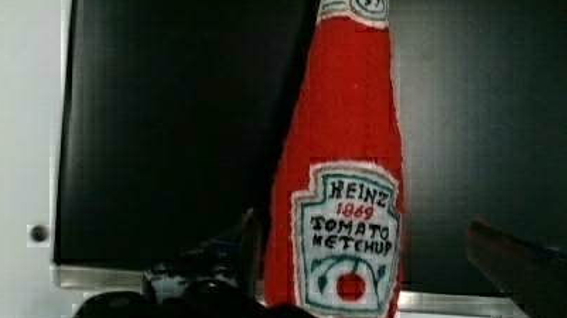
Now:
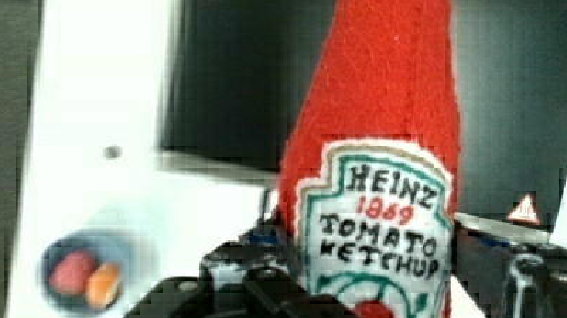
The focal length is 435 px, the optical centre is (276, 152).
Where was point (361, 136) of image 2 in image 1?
moved
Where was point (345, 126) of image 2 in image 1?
moved
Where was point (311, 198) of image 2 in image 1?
moved
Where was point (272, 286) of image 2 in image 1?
on the gripper
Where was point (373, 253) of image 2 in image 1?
moved
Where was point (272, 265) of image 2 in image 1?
on the gripper
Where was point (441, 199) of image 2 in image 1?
moved
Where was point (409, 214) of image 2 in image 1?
moved
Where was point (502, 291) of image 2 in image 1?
on the gripper
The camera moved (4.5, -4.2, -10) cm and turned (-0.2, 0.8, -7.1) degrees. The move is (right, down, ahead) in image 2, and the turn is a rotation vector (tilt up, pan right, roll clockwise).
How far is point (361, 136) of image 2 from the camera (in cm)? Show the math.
In image 1: it moved, so can't triangulate
Depth ≈ 13.4 cm
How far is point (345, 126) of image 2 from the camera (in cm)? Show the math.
In image 1: it moved, so can't triangulate
Depth ≈ 13.5 cm
